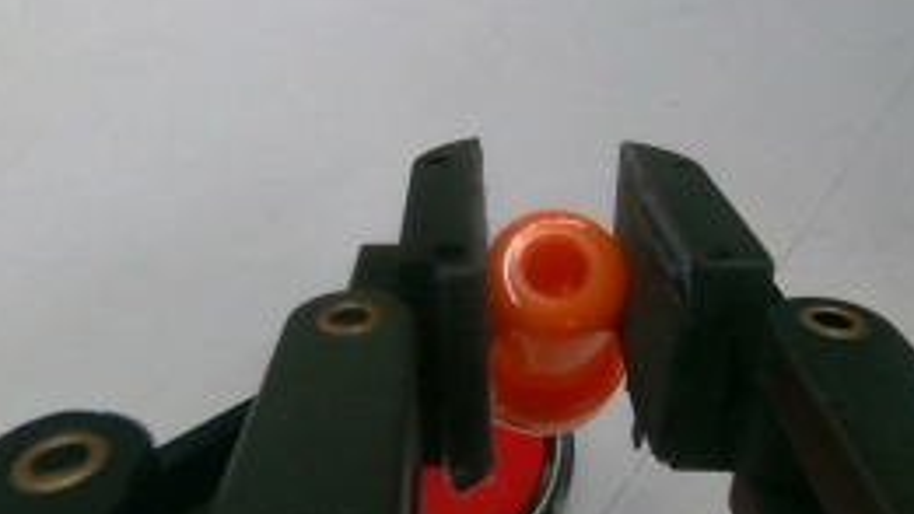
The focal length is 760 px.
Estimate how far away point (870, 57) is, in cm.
29.5
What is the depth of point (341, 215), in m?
0.224
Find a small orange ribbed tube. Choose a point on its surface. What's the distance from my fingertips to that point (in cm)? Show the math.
Where the fingertips would meet: pixel (530, 247), depth ≈ 10.8 cm
Small orange ribbed tube: pixel (555, 263), depth ≈ 10.4 cm
Forward = object depth - fingertip depth = 10.4 - 10.8 = -0.4 cm
Right of the fingertips ≈ 0.3 cm
Down from the fingertips ≈ 0.2 cm
Distance = √(forward² + right² + down²) = √((-0.4)² + 0.3² + 0.2²) = 0.5 cm
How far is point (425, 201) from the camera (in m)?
0.091
